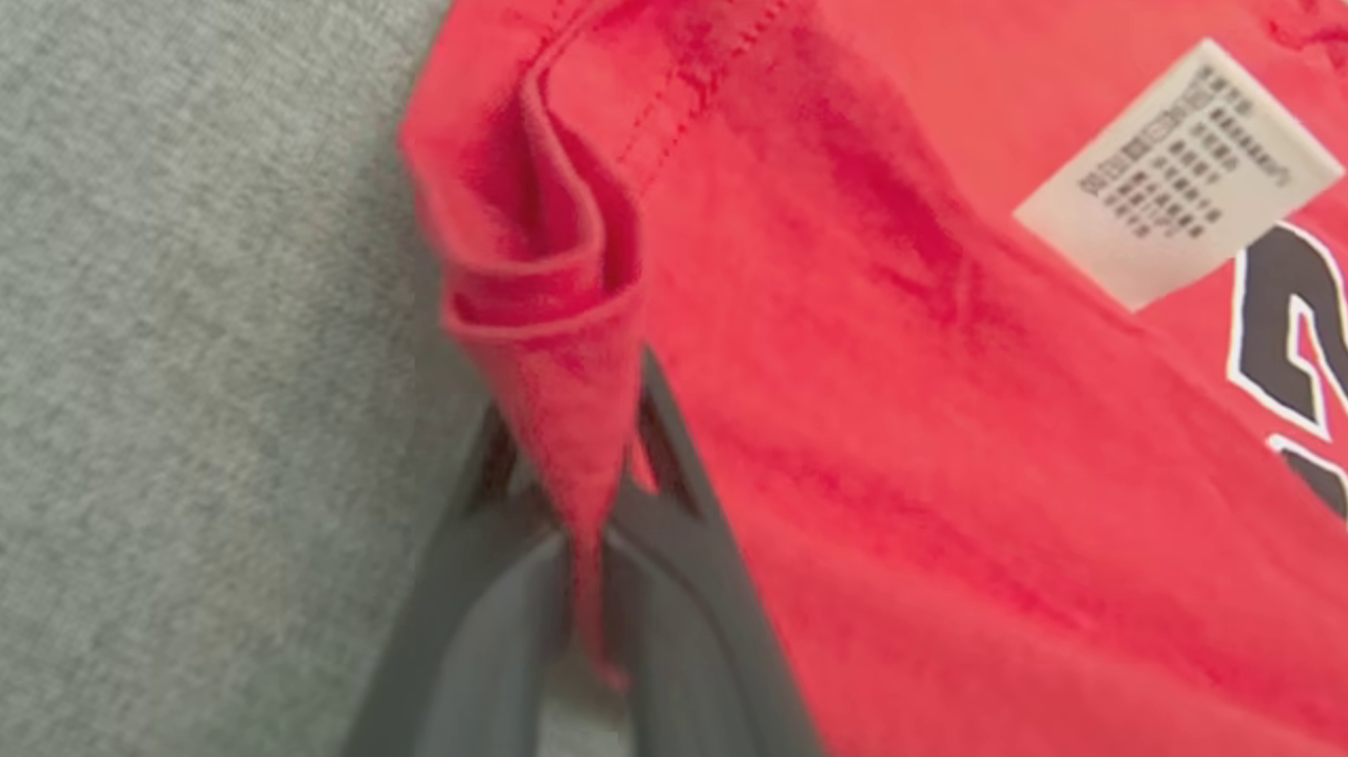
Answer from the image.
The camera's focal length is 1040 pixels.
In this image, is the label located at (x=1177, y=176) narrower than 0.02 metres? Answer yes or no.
No.

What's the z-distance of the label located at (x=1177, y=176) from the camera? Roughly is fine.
5 inches.

